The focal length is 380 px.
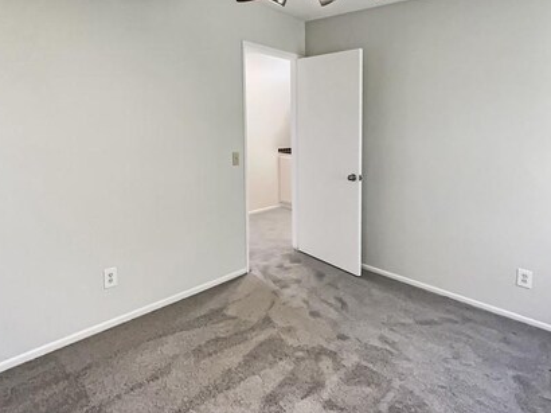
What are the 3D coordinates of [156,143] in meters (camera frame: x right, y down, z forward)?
(-0.83, -0.44, 2.60)

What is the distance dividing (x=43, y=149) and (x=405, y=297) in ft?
8.85

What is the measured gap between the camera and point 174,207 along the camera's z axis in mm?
2787

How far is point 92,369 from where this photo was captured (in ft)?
7.09

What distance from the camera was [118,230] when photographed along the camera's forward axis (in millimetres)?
2493

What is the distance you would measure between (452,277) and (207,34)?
266cm

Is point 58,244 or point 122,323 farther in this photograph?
point 122,323

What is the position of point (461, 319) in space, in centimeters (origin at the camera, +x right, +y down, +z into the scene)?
(127, 76, 280)

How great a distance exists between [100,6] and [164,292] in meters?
1.96

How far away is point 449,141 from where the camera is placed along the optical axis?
296 cm

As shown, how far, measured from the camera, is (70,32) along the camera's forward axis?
207cm

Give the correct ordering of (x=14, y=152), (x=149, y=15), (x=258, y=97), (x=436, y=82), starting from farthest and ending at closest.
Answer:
(x=258, y=97), (x=436, y=82), (x=149, y=15), (x=14, y=152)

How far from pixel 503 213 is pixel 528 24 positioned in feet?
4.15

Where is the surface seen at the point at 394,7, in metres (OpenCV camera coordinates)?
(0.97, -1.64, 3.06)

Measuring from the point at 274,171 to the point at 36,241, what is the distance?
448 centimetres

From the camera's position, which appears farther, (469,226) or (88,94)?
(469,226)

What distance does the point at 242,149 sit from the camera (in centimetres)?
322

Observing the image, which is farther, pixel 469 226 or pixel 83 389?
pixel 469 226

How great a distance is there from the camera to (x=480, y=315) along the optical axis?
9.42 feet

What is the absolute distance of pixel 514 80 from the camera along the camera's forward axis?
8.47 ft

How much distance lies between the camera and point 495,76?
2.66 m

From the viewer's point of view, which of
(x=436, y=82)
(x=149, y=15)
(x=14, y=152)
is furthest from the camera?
(x=436, y=82)

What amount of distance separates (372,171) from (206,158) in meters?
1.50
